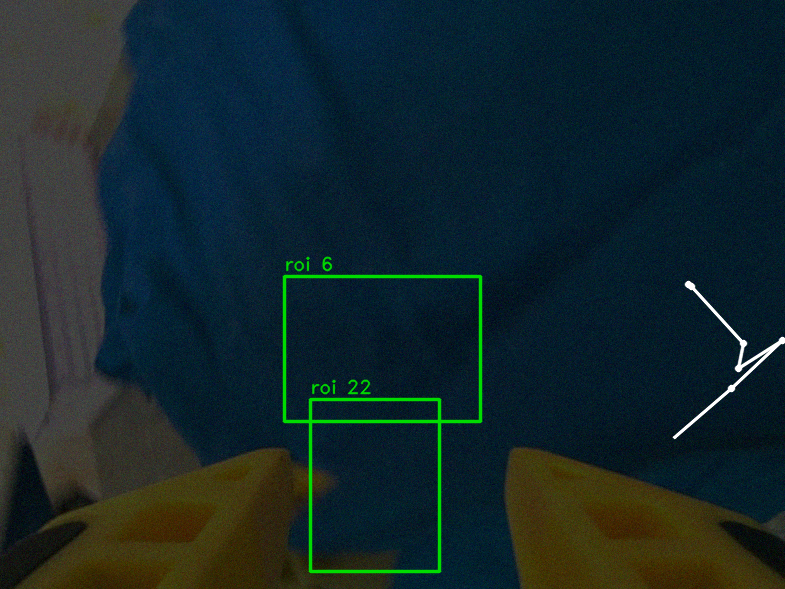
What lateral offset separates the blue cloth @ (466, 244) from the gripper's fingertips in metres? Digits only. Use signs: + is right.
+0.028
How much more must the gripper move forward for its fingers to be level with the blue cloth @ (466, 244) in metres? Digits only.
0.117
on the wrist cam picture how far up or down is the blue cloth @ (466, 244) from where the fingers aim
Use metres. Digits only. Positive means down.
-0.003
